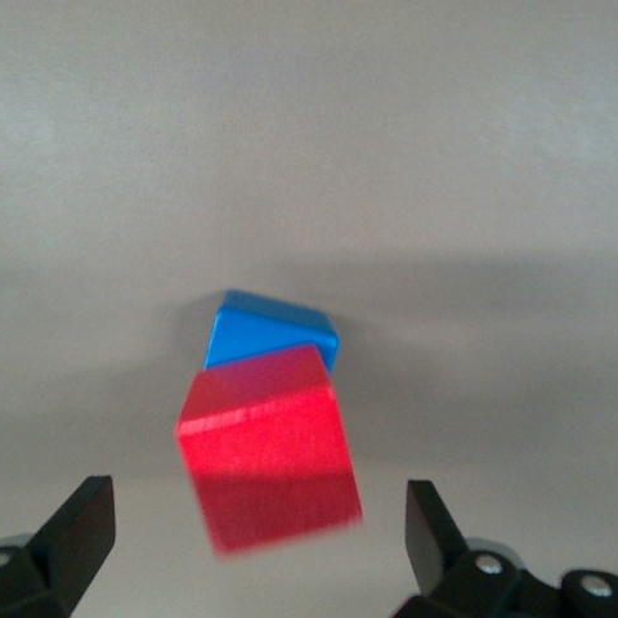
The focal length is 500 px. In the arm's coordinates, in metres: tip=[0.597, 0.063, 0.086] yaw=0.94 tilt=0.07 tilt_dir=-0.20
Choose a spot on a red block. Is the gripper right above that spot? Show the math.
Red block: at (259, 431)
Spot straight below the gripper: (265, 492)
Offset right in the picture ≈ 0.000 m
Offset up in the picture ≈ 0.029 m
Picture right, in the arm's axes = (cos(yaw), sin(yaw)) = (cos(0.94), sin(0.94)) = (0.590, 0.808)
Picture up, in the arm's axes = (-sin(yaw), cos(yaw)) = (-0.808, 0.590)
Move = offset right * picture right + offset up * picture up = 0.000 * (0.590, 0.808) + 0.029 * (-0.808, 0.590) = (-0.023, 0.017) m
Target = tip + move = (0.597, 0.063) + (-0.023, 0.017) = (0.574, 0.080) m
Length of the move = sqrt((-0.023)^2 + 0.017^2) = 0.029 m
Lined up (within 0.02 m)? 0.029 >= 0.02, so no
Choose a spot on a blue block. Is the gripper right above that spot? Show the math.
Blue block: at (252, 325)
Spot straight below the gripper: (265, 492)
Offset right in the picture ≈ -0.004 m
Offset up in the picture ≈ 0.049 m
Picture right, in the arm's axes = (cos(yaw), sin(yaw)) = (cos(0.94), sin(0.94)) = (0.590, 0.808)
Picture up, in the arm's axes = (-sin(yaw), cos(yaw)) = (-0.808, 0.590)
Move = offset right * picture right + offset up * picture up = -0.004 * (0.590, 0.808) + 0.049 * (-0.808, 0.590) = (-0.042, 0.026) m
Target = tip + move = (0.597, 0.063) + (-0.042, 0.026) = (0.555, 0.089) m
Length of the move = sqrt((-0.042)^2 + 0.026^2) = 0.049 m
Lined up (within 0.02 m)? 0.049 >= 0.02, so no
